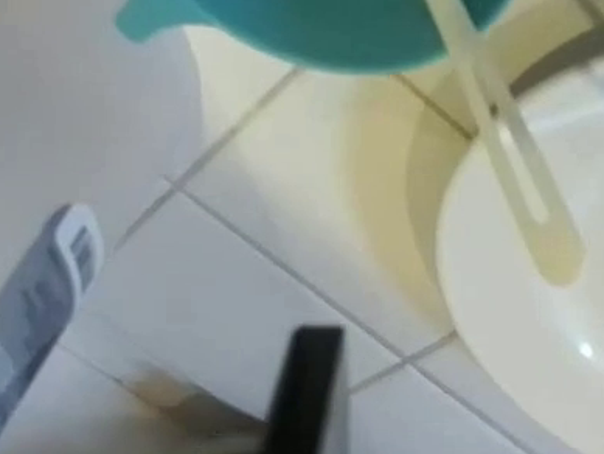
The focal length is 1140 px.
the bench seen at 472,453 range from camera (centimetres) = 47.8
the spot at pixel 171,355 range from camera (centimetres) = 51.3
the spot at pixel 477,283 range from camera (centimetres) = 36.1
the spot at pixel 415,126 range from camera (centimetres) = 35.7
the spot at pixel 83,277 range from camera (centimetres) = 33.0
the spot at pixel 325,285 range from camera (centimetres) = 43.5
